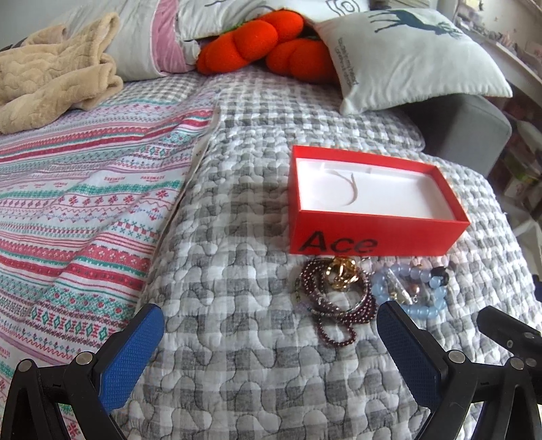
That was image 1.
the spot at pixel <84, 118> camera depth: 46 centimeters
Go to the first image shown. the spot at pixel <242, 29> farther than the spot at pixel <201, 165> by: 20 centimeters
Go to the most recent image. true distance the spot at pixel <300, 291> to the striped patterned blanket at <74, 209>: 36 centimeters
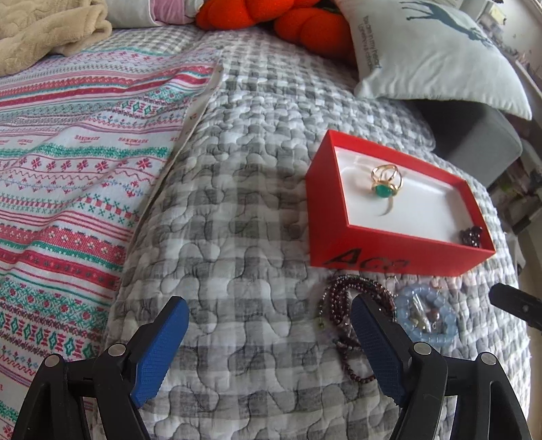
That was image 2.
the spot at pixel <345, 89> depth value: 40 centimeters
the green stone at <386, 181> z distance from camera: 18 centimeters
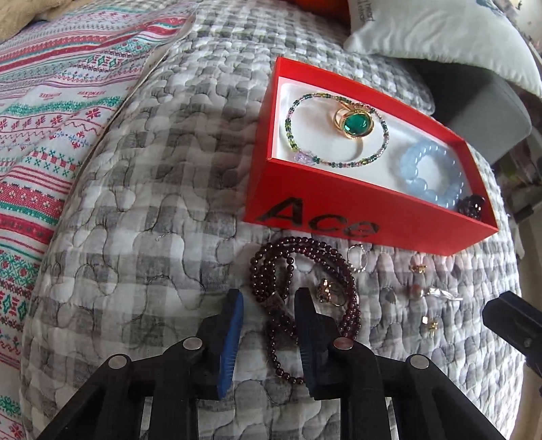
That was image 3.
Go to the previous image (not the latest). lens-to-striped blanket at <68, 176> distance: 21 centimeters
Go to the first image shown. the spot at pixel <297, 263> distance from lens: 22 centimeters
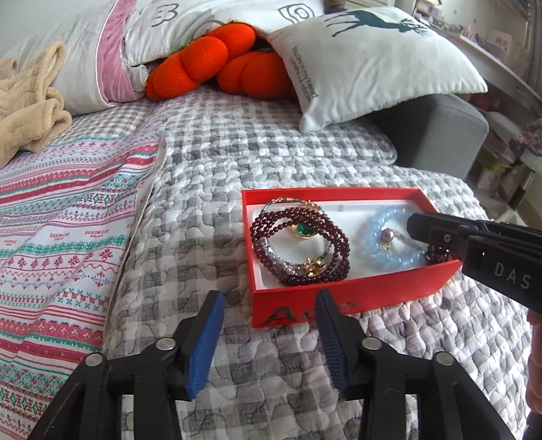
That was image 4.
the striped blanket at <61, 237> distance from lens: 26 centimeters
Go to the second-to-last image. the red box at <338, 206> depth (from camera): 12 centimeters
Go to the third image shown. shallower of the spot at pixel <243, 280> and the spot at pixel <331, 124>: The spot at pixel <243, 280>
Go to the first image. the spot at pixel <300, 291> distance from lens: 20 centimeters
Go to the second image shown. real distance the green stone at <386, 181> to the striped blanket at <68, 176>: 33 centimeters
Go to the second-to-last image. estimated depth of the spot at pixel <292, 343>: 12 centimeters
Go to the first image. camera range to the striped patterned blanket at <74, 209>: 30 centimeters
